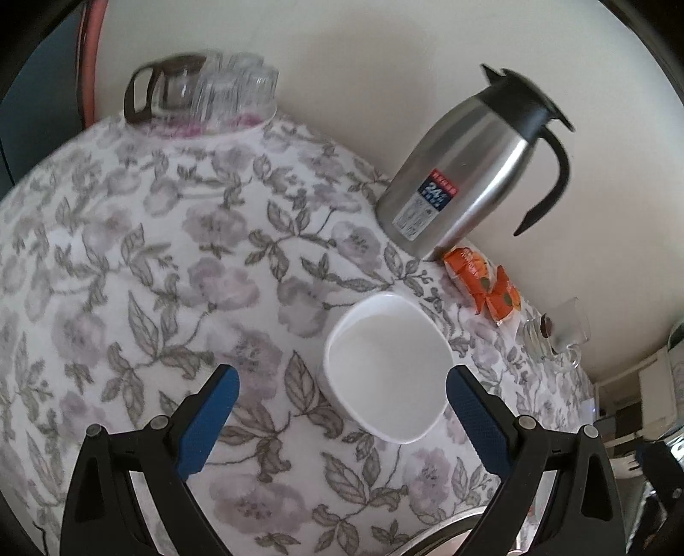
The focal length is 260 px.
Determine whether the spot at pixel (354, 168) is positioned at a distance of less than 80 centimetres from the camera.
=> yep
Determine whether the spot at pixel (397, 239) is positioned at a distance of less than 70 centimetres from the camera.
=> yep
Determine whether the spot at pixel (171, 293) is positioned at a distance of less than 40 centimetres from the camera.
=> yep
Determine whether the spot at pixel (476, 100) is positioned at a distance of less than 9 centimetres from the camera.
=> nope
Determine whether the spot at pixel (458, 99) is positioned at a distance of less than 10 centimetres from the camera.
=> nope
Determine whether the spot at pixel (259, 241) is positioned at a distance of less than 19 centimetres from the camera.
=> nope
